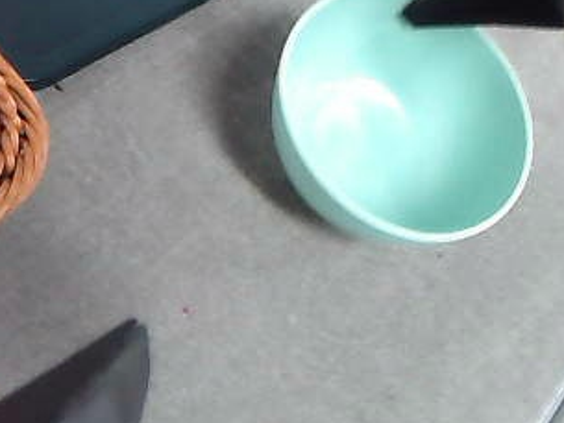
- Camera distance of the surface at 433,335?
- 38.6 centimeters
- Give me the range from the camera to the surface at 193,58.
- 39.9 centimeters
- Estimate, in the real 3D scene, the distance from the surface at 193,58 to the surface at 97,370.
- 30.5 centimeters
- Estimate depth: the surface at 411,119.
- 41.2 centimeters
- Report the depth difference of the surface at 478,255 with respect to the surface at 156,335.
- 6.2 centimeters
